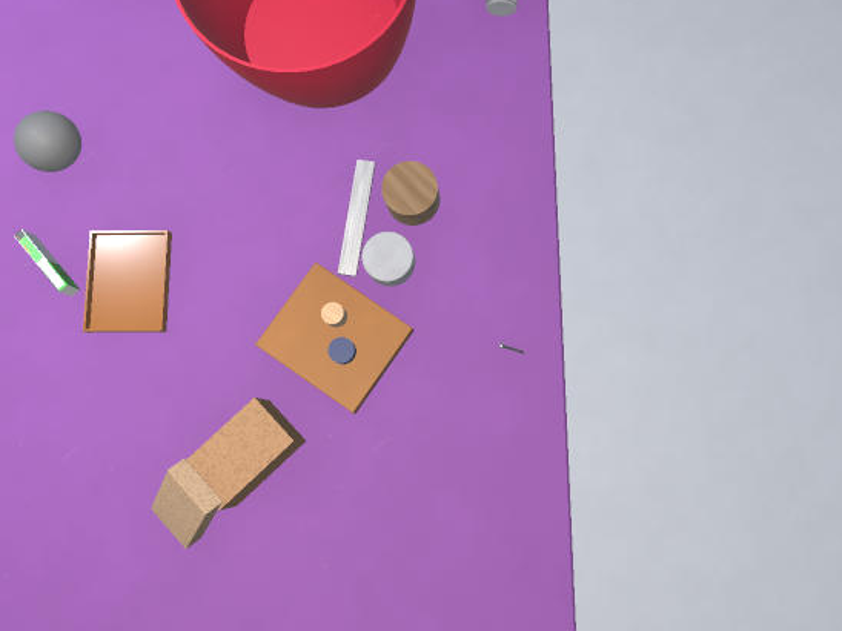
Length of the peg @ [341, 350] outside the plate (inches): 0.4 in
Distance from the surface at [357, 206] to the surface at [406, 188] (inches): 2.0 in
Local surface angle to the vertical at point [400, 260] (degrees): 90°
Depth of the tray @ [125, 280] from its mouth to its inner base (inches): 0.3 in
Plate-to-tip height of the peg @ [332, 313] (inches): 0.7 in
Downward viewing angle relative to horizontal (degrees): 81°
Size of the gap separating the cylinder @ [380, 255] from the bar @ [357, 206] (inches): 0.2 in
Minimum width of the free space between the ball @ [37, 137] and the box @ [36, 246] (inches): 1.9 in
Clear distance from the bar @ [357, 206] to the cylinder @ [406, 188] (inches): 0.5 in
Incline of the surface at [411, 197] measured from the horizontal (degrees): 0°
